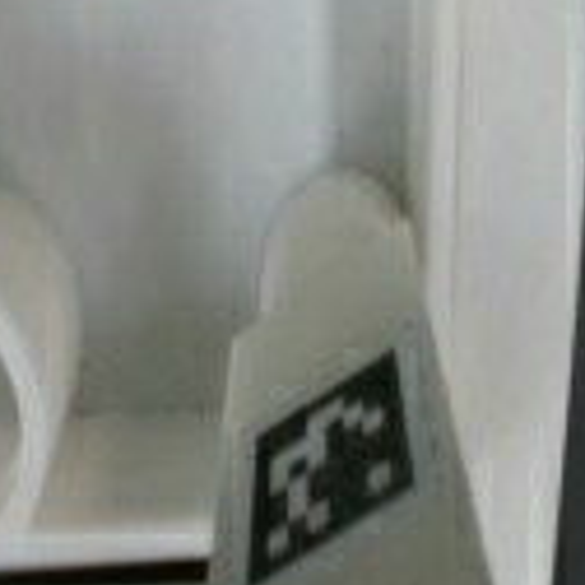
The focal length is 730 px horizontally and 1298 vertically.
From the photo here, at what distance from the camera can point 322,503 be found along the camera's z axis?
8.5 cm

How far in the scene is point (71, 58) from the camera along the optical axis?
14.1 cm

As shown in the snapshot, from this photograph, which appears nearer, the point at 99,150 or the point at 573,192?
the point at 573,192

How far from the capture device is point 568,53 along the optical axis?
0.114 meters

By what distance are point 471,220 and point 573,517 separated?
0.067 m

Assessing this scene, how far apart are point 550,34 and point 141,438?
9.0 cm

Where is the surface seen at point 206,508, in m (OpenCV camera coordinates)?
(-0.017, 0.023, 0.141)

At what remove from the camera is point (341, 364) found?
0.101 m

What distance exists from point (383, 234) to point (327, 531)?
0.046 metres

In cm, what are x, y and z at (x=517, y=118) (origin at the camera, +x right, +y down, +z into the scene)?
(3.6, -1.6, 11.7)

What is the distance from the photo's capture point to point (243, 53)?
0.141 metres

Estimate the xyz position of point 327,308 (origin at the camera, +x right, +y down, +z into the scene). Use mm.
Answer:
(5, 1, 113)

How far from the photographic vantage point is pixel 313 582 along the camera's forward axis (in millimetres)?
78

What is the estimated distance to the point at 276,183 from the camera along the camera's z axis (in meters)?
0.146

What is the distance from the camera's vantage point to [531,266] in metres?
0.122

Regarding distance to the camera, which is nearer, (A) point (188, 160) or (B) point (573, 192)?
(B) point (573, 192)

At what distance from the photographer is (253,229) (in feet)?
0.486

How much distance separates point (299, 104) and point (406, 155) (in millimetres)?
22

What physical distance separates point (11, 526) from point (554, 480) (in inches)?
3.85

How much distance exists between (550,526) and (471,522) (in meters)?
0.068

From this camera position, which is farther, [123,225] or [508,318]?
[123,225]
